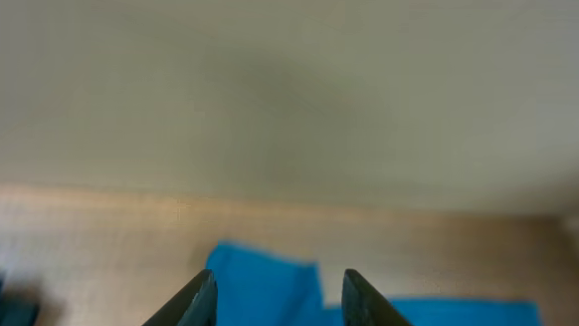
Homework: in the wrist camera image, how far above or below the gripper axis is the blue fabric near (x=274, y=317)? A rough figure will do.
Down 11 inches.
remaining gripper advance to the blue fabric near (x=274, y=317)? A rough figure will do.
9 inches.
The blue fabric near (x=274, y=317) is on the left or the right of the end effector?
Left.
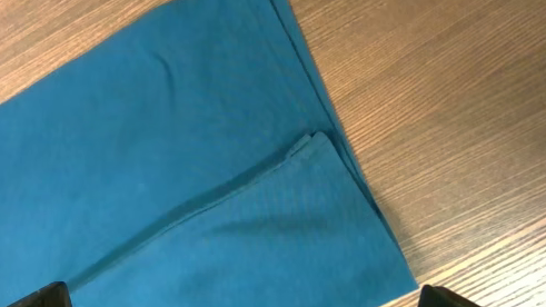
remaining gripper advance to the blue fabric near (x=156, y=185)? A rough figure will do.
9 inches.
The blue fabric near (x=156, y=185) is on the left or the right of the end effector?
Left.
